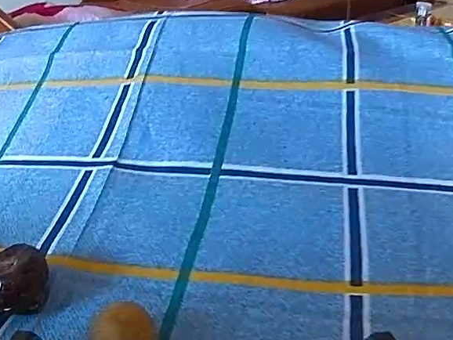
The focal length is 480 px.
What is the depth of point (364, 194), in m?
0.25
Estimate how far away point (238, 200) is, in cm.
25.6
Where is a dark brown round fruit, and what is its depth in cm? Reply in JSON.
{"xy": [13, 283], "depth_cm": 19.6}
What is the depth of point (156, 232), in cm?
24.4
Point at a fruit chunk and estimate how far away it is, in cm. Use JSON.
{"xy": [122, 328], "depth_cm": 17.3}
